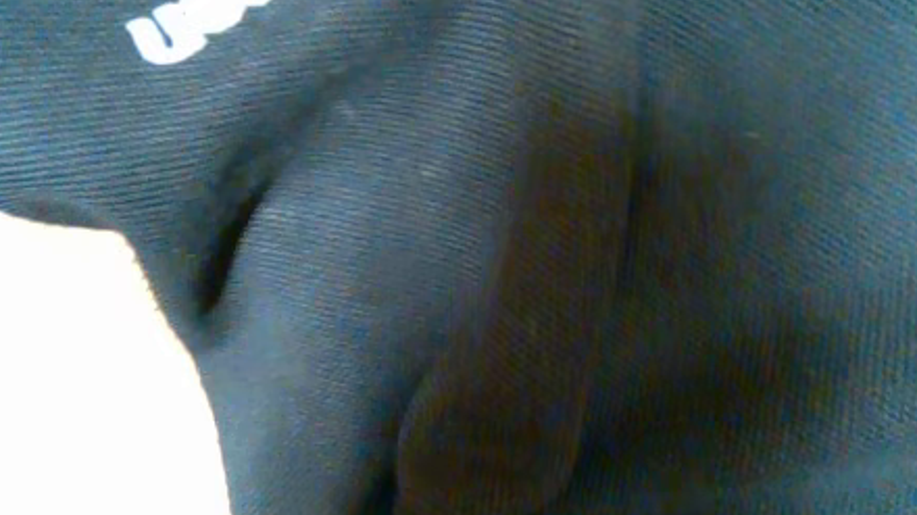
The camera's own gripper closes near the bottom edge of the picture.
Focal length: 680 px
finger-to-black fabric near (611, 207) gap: 1.9 inches
